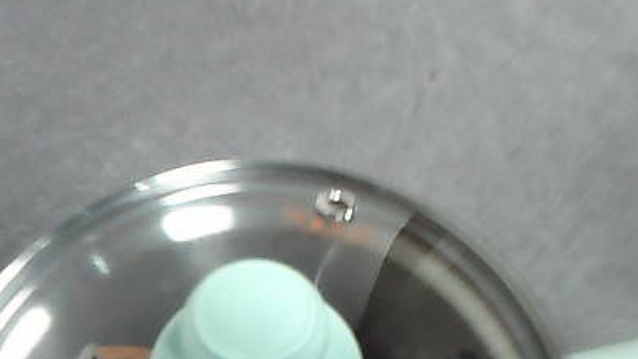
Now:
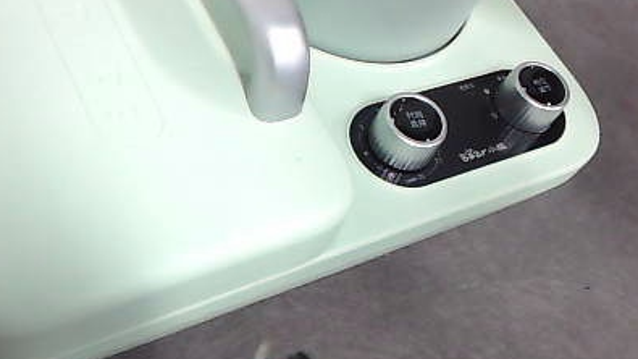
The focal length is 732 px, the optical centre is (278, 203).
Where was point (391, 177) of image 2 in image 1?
out of view
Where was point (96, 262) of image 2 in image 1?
out of view
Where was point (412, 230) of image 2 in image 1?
out of view
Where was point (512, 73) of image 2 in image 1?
out of view
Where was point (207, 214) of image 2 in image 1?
out of view
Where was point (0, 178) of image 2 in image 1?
out of view
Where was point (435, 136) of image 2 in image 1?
out of view
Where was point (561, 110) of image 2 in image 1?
out of view
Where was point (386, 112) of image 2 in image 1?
out of view
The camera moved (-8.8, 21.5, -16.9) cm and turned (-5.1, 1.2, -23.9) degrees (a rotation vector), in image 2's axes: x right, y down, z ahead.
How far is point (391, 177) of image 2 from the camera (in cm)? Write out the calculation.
In image 1: out of view, so can't triangulate
Depth by eye ≈ 34.5 cm
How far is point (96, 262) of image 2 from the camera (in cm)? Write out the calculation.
In image 1: out of view, so can't triangulate
Depth by eye ≈ 25.3 cm
